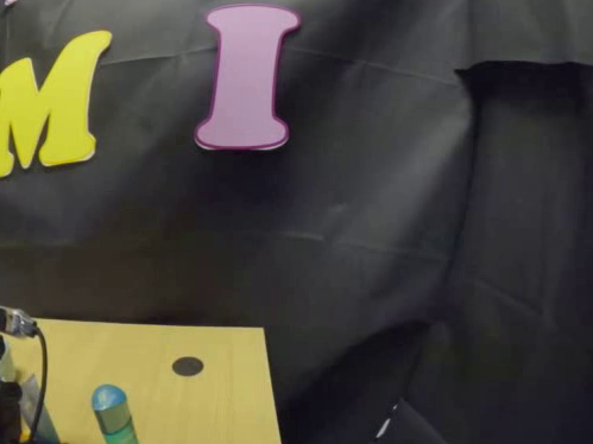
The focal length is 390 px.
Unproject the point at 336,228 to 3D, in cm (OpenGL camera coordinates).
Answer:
(8.3, -1.3, -80.5)

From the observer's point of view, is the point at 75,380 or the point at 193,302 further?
the point at 193,302

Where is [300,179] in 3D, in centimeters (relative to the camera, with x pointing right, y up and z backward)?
(0.7, 9.7, -77.5)

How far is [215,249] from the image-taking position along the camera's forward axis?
0.773m

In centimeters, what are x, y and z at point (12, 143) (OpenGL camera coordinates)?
(-59.2, 25.1, -66.5)

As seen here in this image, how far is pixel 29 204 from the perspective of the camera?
27.43 inches

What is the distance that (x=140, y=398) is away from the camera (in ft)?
1.705

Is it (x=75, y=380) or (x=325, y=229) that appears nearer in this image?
(x=75, y=380)

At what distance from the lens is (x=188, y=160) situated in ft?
2.416

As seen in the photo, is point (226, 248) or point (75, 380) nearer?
point (75, 380)

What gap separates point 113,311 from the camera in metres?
0.762

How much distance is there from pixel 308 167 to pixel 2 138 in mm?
663

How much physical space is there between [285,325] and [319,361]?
0.136m

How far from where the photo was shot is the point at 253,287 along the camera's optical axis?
2.619 feet

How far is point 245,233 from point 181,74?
39.5 cm

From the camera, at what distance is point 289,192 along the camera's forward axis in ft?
2.548

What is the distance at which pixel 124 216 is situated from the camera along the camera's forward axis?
0.736 m

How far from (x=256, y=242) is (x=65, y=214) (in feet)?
1.348

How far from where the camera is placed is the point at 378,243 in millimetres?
818

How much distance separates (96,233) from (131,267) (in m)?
0.112

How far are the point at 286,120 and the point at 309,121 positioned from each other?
0.044 meters
